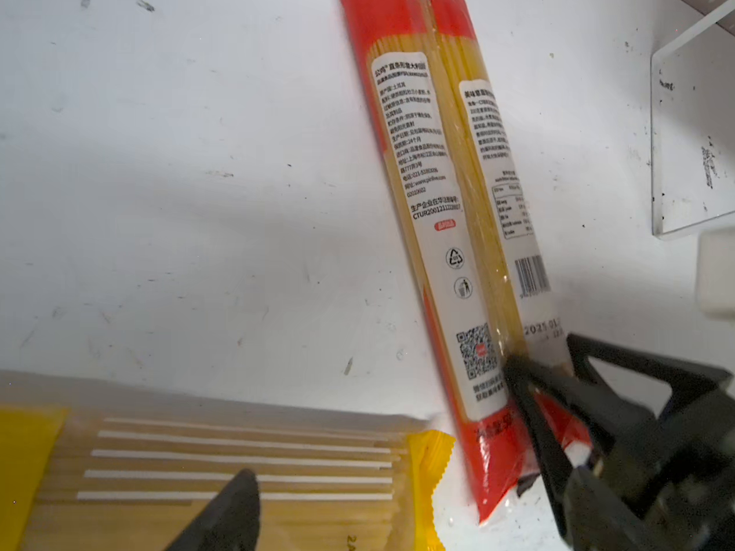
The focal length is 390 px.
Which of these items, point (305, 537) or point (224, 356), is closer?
point (305, 537)

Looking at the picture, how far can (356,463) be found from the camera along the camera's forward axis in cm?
17.0

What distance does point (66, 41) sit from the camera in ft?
0.61

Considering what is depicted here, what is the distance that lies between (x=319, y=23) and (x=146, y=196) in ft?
0.45

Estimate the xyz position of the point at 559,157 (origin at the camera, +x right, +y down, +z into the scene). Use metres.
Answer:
(0.150, -0.086, 0.287)

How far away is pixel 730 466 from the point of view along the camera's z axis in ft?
0.42

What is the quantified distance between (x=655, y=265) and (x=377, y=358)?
0.26m

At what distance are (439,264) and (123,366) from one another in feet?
0.47

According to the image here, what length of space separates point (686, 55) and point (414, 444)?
51.4 cm

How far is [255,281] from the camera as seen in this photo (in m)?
0.19

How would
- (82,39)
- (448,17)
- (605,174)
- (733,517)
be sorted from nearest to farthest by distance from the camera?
(733,517) < (82,39) < (448,17) < (605,174)

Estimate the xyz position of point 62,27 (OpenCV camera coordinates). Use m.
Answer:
(-0.133, -0.103, 0.186)

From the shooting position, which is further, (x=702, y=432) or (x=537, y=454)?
(x=537, y=454)

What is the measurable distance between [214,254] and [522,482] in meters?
0.20

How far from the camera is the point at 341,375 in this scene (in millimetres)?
195

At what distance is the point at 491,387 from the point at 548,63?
0.852 feet

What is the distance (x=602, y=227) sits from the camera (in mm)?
289

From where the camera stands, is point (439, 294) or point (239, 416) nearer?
point (239, 416)

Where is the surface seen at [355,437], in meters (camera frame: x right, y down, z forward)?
(-0.004, 0.067, 0.178)

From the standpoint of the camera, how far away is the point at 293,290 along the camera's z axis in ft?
0.64

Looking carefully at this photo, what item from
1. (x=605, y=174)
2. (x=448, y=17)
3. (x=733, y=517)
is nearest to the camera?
(x=733, y=517)

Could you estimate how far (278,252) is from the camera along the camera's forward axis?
0.20 m

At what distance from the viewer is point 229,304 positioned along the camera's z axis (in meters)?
0.18
